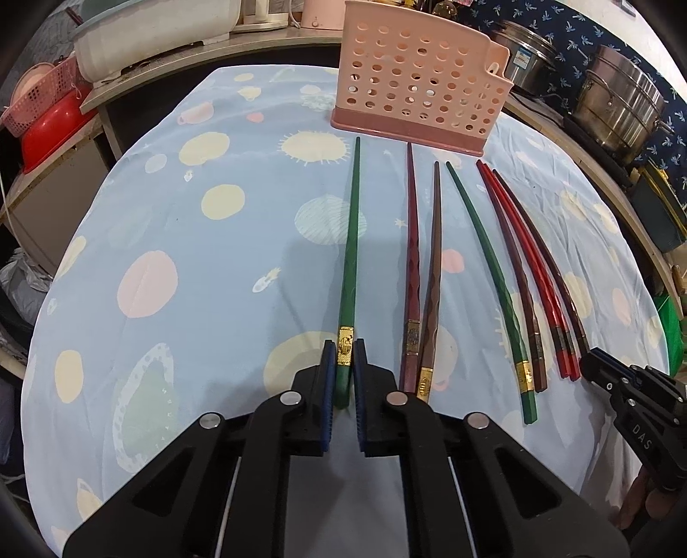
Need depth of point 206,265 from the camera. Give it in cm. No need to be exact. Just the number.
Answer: 15
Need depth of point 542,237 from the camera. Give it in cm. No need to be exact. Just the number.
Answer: 21
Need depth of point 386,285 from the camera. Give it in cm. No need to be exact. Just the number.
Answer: 16
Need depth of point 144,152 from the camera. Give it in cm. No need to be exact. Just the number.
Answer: 20
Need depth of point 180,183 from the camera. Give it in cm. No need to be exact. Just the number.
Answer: 18
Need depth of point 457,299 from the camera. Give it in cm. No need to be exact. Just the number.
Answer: 16
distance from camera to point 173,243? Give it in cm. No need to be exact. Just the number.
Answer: 15
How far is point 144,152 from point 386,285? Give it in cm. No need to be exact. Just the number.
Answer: 28
